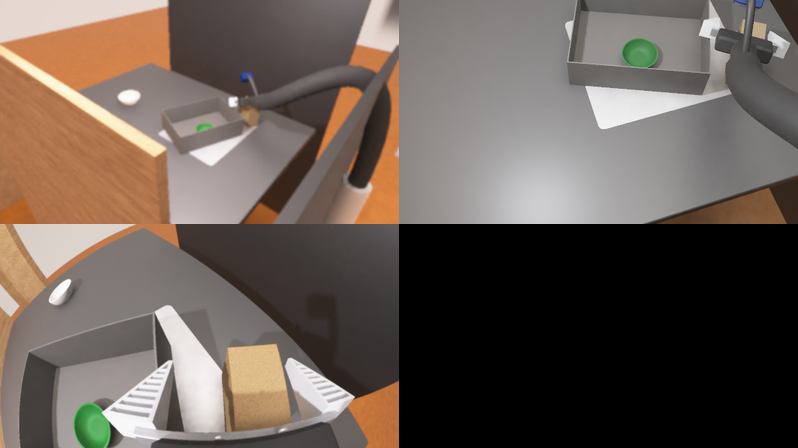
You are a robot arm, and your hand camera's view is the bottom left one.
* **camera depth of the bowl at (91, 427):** 0.167m
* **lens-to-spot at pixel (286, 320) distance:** 0.435m
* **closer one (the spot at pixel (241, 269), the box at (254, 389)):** the box at (254, 389)
